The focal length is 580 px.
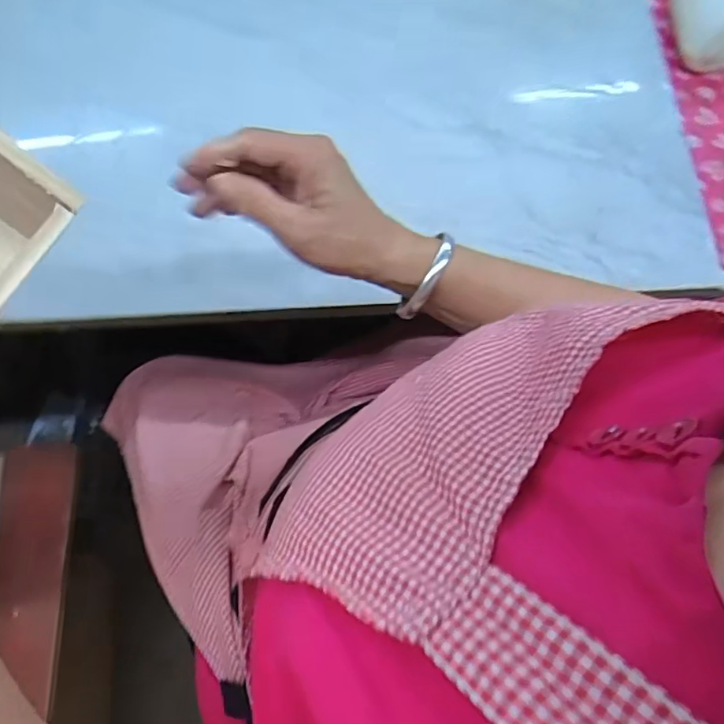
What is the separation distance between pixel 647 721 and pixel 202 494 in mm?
441

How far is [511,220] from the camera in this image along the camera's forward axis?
1.878 feet

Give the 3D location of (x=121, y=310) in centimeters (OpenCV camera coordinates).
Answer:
(-22.5, -4.8, 53.1)

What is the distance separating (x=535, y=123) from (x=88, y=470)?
872 millimetres

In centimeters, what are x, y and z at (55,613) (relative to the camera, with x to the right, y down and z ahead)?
(-37.0, 30.3, 66.7)

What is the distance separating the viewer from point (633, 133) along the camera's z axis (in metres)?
0.62

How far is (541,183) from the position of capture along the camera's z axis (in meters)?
0.59

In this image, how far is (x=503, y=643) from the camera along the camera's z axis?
15.6 cm

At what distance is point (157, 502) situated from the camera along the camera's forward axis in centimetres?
51.0

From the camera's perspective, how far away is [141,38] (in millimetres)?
663

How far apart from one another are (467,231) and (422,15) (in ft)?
0.83

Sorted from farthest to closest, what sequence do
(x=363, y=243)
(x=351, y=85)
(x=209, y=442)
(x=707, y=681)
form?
(x=351, y=85), (x=209, y=442), (x=363, y=243), (x=707, y=681)

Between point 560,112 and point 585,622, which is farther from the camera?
point 560,112

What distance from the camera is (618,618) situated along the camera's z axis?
0.15 metres

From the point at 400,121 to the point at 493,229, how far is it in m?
0.15

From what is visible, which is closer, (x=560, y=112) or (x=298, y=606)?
(x=298, y=606)

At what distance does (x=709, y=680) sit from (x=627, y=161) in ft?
1.91

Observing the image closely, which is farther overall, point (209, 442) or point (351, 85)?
point (351, 85)

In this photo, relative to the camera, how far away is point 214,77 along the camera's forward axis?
64.2 cm

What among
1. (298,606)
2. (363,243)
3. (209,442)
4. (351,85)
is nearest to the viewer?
(298,606)

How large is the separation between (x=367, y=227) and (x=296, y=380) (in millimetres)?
369

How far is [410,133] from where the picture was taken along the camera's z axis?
0.60 m

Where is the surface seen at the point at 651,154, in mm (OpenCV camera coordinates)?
(291, -209, 610)
